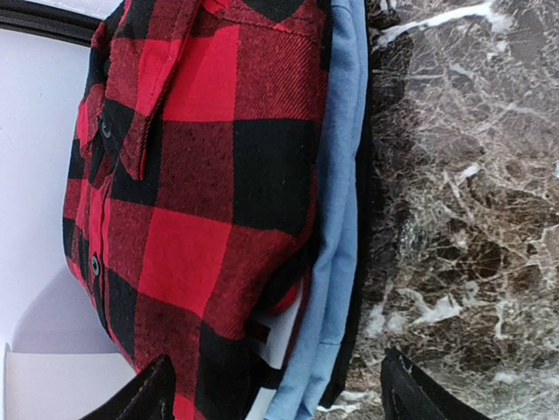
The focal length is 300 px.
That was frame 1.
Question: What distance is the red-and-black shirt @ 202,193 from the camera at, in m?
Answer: 0.107 m or so.

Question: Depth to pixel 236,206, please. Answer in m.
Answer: 0.100 m, roughly.

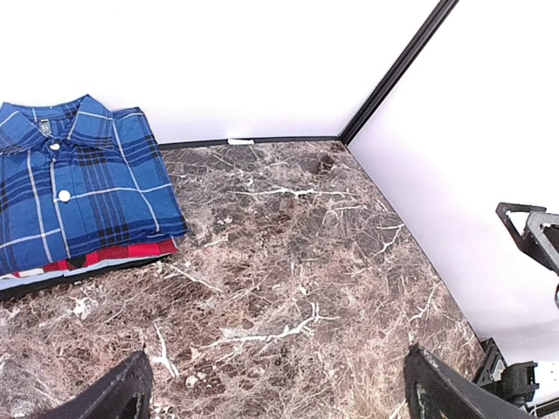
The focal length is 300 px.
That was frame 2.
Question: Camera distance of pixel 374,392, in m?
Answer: It's about 0.394 m away.

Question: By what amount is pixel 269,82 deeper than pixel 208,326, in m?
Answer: Around 0.195 m, I think.

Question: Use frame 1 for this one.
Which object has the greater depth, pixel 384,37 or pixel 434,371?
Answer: Pixel 384,37 is further.

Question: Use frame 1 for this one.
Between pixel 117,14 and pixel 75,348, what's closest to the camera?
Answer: The nearer one is pixel 117,14.

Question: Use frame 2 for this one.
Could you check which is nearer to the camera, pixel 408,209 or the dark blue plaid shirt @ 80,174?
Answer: The nearer one is the dark blue plaid shirt @ 80,174.

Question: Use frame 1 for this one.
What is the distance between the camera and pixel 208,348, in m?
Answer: Estimated at 0.096 m.

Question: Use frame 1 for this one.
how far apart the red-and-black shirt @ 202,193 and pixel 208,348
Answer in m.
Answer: Just about 0.055 m.

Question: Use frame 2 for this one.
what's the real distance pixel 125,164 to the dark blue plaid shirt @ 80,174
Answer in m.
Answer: Estimated: 0.069 m.

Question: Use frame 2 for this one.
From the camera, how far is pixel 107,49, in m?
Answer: Estimated at 0.331 m.

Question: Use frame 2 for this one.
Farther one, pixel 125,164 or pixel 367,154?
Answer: Pixel 367,154 is farther.

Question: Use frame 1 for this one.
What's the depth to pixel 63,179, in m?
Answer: Maybe 0.290 m.

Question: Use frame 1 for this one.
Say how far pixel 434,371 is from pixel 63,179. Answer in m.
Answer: Estimated: 0.379 m.

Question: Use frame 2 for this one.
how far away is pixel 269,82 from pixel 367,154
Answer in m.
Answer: About 0.422 m, straight-line.

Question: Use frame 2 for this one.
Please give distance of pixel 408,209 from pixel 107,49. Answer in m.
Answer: 0.781 m or so.

